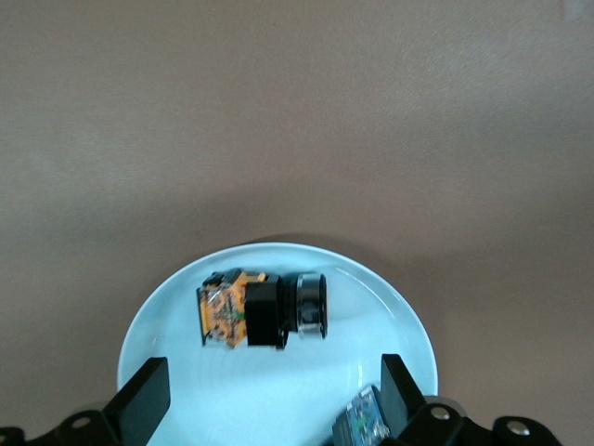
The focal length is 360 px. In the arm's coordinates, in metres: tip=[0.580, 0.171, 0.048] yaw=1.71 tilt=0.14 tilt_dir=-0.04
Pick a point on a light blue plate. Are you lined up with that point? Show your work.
Light blue plate: pixel (306, 399)
Where the gripper would land: (281, 337)
Error right in the picture ≈ 0.012 m
Error up in the picture ≈ -0.061 m
Picture right, in the arm's axes = (cos(yaw), sin(yaw)) = (cos(1.71), sin(1.71)) = (-0.139, 0.990)
Picture up, in the arm's axes = (-sin(yaw), cos(yaw)) = (-0.990, -0.139)
Move = error right × picture right + error up × picture up = 0.012 × (-0.139, 0.990) + (-0.061) × (-0.990, -0.139) = (0.059, 0.020) m
New position = tip + move = (0.580, 0.171) + (0.059, 0.020) = (0.639, 0.191) m
Distance to move = √(0.059² + 0.020²) = 0.062 m
Lined up (within 0.02 m)? 0.062 ≥ 0.02, so no
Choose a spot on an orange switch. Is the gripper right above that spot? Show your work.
Orange switch: pixel (261, 309)
Where the gripper would land: (281, 337)
Error right in the picture ≈ -0.010 m
Error up in the picture ≈ 0.016 m
Picture right, in the arm's axes = (cos(yaw), sin(yaw)) = (cos(1.71), sin(1.71)) = (-0.139, 0.990)
Picture up, in the arm's axes = (-sin(yaw), cos(yaw)) = (-0.990, -0.139)
Move = error right × picture right + error up × picture up = -0.010 × (-0.139, 0.990) + 0.016 × (-0.990, -0.139) = (-0.014, -0.012) m
New position = tip + move = (0.580, 0.171) + (-0.014, -0.012) = (0.566, 0.159) m
Distance to move = √((-0.014)² + (-0.012)²) = 0.018 m
Lined up (within 0.02 m)? 0.018 < 0.02, so yes
